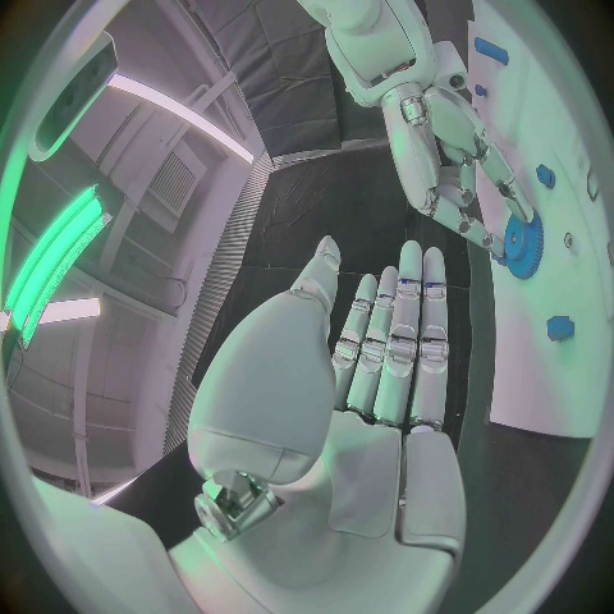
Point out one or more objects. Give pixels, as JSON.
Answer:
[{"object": "task board", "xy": [563, 307]}, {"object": "blue gear", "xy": [522, 239]}]

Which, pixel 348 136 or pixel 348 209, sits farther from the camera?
pixel 348 136

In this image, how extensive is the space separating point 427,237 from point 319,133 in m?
0.987

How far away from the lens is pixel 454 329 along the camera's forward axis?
0.547m

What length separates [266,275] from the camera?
1.034 metres

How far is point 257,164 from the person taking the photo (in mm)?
1652

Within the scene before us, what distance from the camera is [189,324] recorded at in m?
1.313

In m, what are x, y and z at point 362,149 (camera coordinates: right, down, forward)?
(0.378, -0.917, 1.020)

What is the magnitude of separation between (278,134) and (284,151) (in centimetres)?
13.3

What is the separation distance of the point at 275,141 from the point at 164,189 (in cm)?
147.6

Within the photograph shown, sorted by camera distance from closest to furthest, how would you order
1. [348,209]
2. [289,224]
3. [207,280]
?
[348,209]
[289,224]
[207,280]

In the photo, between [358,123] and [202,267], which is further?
[202,267]

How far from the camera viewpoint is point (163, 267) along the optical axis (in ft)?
5.224

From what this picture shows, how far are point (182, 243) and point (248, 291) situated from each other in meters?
1.373

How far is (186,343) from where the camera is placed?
1260 mm

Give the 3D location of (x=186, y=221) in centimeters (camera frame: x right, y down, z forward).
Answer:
(-151.5, -85.4, 172.5)

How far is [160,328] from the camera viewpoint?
1.364 m

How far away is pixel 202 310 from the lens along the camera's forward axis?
1277 mm
